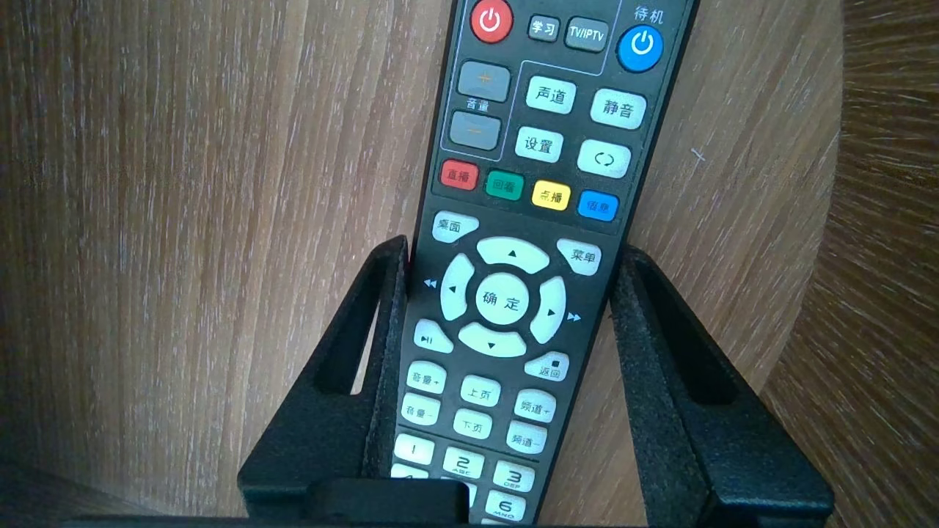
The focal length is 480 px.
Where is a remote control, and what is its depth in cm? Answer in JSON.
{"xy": [559, 64], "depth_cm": 9.5}
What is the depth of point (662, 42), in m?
0.09
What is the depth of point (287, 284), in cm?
14.6
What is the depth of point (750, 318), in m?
0.13
